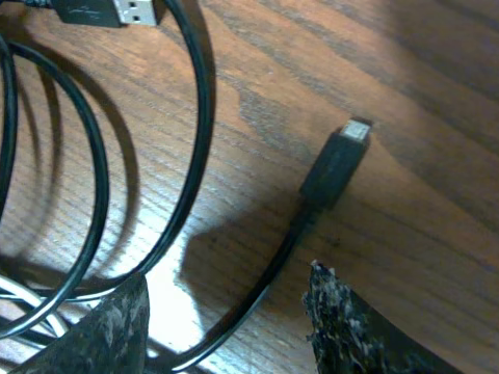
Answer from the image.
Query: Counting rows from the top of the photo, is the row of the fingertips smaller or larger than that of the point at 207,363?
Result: smaller
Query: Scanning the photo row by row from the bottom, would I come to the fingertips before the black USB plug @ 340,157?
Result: yes
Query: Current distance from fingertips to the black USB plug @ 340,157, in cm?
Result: 6 centimeters
